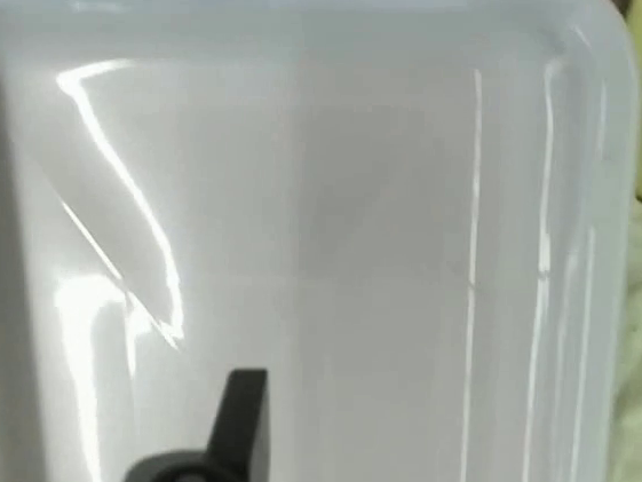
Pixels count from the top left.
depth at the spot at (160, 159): 33.0cm.
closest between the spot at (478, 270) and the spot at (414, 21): The spot at (414, 21).
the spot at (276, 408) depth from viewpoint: 35.2cm.
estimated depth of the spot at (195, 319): 34.1cm.
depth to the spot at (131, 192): 33.4cm.
